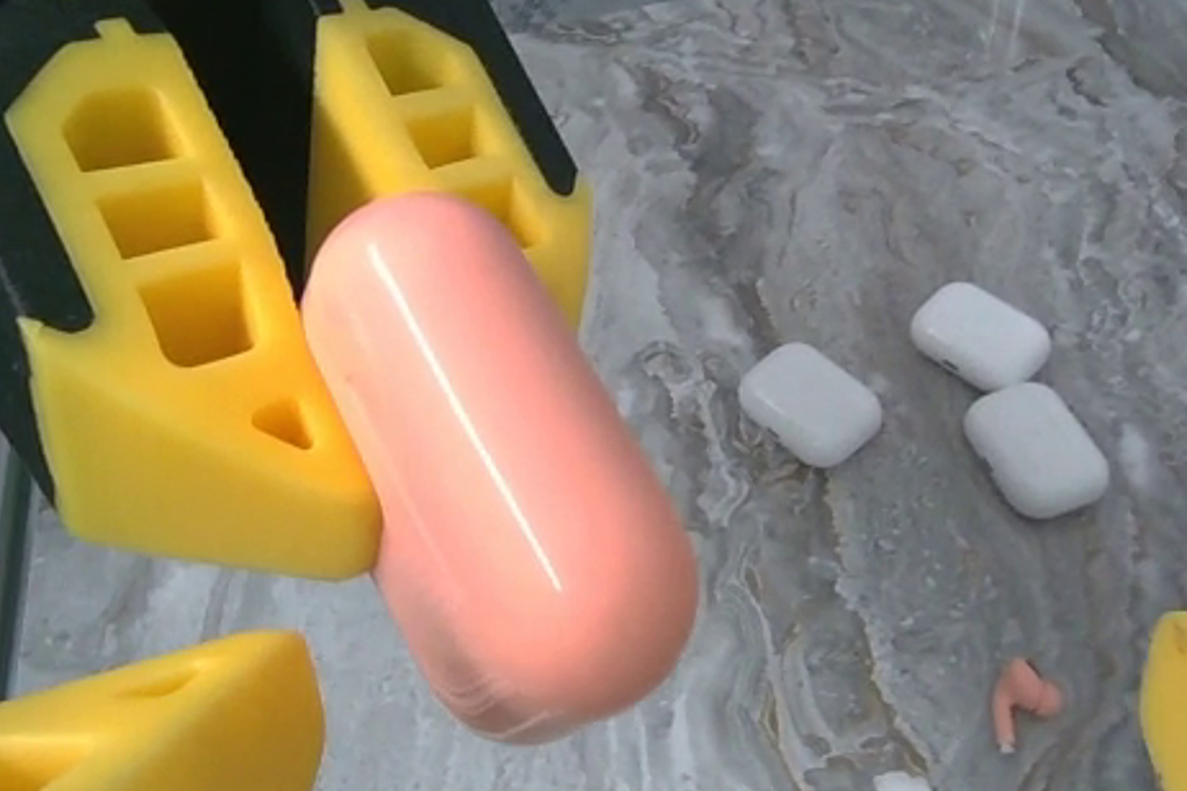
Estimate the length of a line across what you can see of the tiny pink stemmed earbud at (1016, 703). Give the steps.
True size ≈ 2.4 cm
Opposite edges: (992, 728), (1041, 679)
Apparent size = √((1041 - 992)² + (728 - 679)²) = 69 px
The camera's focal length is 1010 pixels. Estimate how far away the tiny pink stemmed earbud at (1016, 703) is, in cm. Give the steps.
Distance from the camera = focal length · true size / apparent size = 1010 · 2.4 / 69 = 35.1 cm
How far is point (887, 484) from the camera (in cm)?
42.4
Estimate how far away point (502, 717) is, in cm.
10.0
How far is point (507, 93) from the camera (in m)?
0.137
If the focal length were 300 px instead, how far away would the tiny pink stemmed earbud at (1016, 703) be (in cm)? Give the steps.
Distance from the camera = focal length · true size / apparent size = 300 · 2.4 / 69 = 10.4 cm
